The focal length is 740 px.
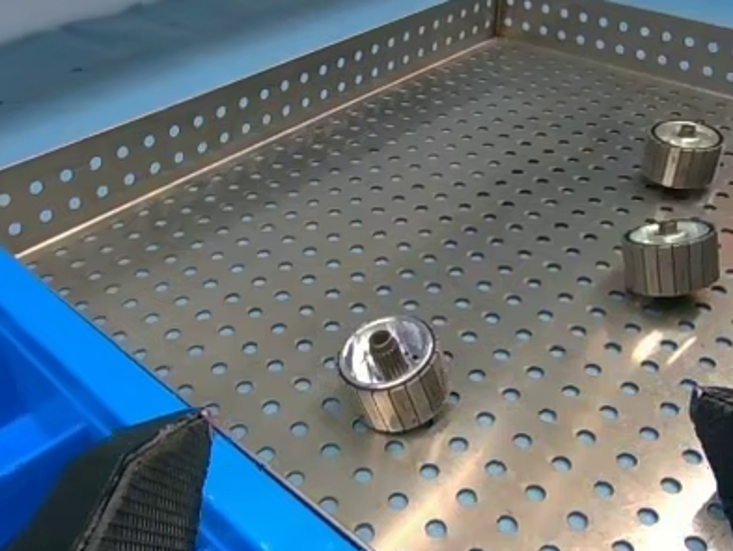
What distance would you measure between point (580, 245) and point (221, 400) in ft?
0.590

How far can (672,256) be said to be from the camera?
0.961 feet

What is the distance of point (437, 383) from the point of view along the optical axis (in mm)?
259

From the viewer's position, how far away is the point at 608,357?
0.282 metres

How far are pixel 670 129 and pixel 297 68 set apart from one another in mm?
215

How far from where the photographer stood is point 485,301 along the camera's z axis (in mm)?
315

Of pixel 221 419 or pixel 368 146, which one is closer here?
pixel 221 419

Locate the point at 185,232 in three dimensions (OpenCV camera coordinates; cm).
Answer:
(-9.0, -2.1, 37.1)

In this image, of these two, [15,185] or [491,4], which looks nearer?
[15,185]

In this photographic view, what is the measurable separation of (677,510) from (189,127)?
309mm

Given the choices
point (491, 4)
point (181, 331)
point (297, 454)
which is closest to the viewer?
point (297, 454)

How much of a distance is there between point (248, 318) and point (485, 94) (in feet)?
0.835

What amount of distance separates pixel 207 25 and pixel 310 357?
386 millimetres

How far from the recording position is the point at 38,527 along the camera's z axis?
0.229ft

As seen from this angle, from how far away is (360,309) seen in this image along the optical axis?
319 mm

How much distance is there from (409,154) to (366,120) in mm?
53

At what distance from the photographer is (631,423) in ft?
0.834

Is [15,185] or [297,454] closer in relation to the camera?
[297,454]

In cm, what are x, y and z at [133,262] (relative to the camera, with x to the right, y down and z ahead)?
(-11.0, -0.6, 35.2)

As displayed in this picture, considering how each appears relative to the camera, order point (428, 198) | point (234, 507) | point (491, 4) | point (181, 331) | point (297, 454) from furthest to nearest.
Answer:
1. point (491, 4)
2. point (428, 198)
3. point (181, 331)
4. point (297, 454)
5. point (234, 507)

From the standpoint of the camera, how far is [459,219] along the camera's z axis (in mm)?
368

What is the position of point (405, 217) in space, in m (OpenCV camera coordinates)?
(0.020, -0.028, 0.373)

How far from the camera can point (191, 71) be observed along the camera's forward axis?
512 millimetres
